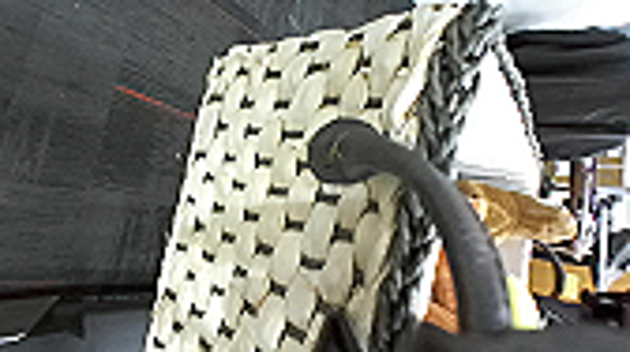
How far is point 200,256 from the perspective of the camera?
0.622ft

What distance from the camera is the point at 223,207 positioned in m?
0.184

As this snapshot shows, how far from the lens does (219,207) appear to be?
0.609 ft

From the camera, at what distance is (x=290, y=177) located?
157 mm

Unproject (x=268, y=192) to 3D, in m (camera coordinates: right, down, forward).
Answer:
(-0.021, 0.004, 0.165)

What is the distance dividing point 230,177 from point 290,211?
0.157 feet

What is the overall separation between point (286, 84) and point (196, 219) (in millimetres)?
93

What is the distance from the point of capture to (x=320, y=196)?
5.64 inches

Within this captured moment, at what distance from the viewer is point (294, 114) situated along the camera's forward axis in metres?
0.165

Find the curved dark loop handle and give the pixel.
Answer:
[455,219]

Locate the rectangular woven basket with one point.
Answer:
(279, 234)

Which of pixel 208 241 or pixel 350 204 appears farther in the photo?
pixel 208 241

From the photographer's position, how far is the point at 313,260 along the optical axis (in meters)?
0.143

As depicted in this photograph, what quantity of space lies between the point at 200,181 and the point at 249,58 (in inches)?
3.07

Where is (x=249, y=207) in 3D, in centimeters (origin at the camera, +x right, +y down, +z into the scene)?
(-3.2, 1.2, 17.4)

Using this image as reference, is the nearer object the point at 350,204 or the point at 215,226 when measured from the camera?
the point at 350,204

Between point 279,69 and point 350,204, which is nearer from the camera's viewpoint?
point 350,204

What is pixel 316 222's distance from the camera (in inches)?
5.62
